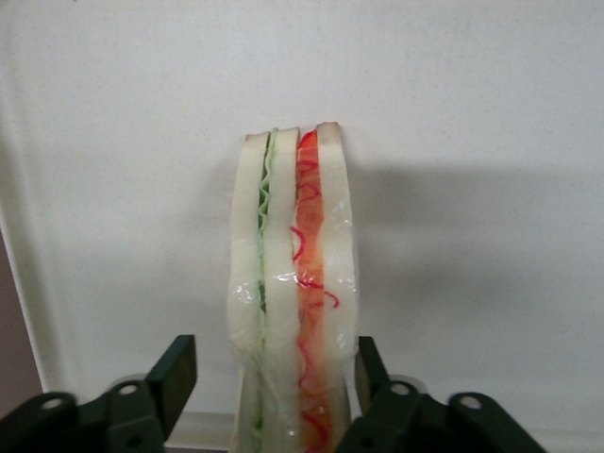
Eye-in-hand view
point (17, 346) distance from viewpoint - 9.1 inches
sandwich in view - yes
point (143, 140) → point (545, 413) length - 11.1 inches
